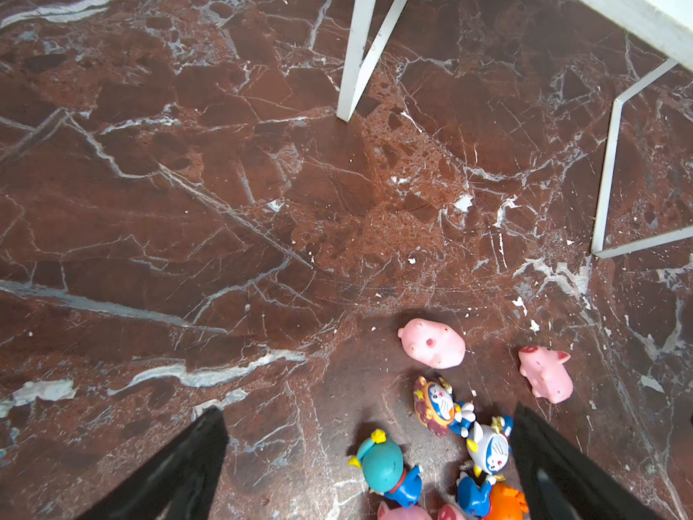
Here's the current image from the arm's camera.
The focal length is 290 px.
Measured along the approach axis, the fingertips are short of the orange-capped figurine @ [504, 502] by 0.05 metres.
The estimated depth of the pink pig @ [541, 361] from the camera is 0.23 metres.
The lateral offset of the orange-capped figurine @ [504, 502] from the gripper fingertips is 0.10 metres right.
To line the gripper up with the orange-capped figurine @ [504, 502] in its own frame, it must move 0.15 metres down.
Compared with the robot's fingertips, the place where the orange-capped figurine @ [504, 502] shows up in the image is lower.
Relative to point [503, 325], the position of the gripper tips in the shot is lower.
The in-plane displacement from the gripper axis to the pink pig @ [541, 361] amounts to 0.14 metres right and 0.09 metres down.
